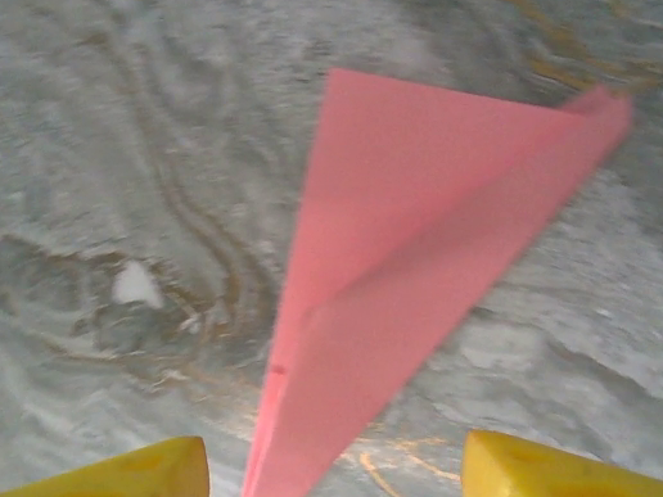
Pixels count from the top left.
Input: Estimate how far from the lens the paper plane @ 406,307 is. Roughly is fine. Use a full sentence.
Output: From where the picture was taken, the paper plane @ 406,307 is about 0.16 meters away.
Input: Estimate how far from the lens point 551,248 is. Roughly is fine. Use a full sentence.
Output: From where the picture was taken, point 551,248 is about 0.15 meters away.
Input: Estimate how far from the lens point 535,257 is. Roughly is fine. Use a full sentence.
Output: From where the picture was taken, point 535,257 is about 0.15 meters away.
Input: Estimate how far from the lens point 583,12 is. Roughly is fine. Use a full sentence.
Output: From where the picture was taken, point 583,12 is about 0.14 meters away.
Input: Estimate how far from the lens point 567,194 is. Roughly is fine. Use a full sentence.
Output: From where the picture was taken, point 567,194 is about 0.14 meters away.
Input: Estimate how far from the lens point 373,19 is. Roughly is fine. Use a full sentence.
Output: From where the picture was taken, point 373,19 is about 0.15 meters away.
